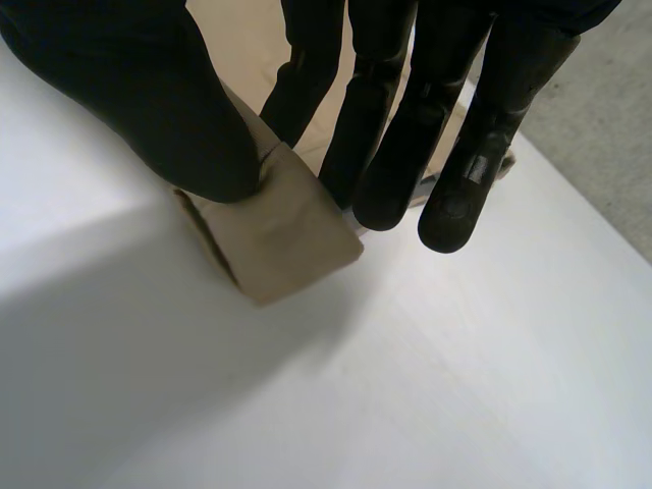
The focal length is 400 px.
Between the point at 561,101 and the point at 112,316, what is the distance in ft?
2.21

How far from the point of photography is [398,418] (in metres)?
0.17

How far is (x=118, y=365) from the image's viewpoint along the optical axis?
0.12 meters

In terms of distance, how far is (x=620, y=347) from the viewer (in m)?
0.34

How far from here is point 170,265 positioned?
15.1 cm

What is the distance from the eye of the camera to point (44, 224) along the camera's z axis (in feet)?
0.44

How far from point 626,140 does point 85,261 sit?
2.259ft

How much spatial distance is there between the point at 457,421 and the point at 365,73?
15.8 cm

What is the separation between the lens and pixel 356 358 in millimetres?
174

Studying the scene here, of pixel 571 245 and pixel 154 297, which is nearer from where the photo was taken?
pixel 154 297

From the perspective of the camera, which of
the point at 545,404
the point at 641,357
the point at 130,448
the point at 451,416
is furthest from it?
the point at 641,357

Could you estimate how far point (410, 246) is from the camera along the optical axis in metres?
0.25

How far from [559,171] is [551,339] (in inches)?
17.35

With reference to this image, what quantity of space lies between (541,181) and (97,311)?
1.789 ft

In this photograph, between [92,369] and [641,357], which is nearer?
[92,369]

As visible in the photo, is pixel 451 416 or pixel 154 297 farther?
pixel 451 416

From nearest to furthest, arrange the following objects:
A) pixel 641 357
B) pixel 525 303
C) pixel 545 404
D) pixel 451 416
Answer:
pixel 451 416 → pixel 545 404 → pixel 525 303 → pixel 641 357

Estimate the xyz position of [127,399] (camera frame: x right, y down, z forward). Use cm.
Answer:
(-5.8, 4.7, 11.8)

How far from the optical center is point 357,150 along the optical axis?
14.2cm

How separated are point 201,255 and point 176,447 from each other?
7.1 centimetres

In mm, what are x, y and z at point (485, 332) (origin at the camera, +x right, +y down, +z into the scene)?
(98, 55, 240)

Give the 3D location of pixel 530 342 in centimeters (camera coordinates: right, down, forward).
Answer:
(13.7, 6.7, 26.3)

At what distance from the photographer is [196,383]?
0.430 ft
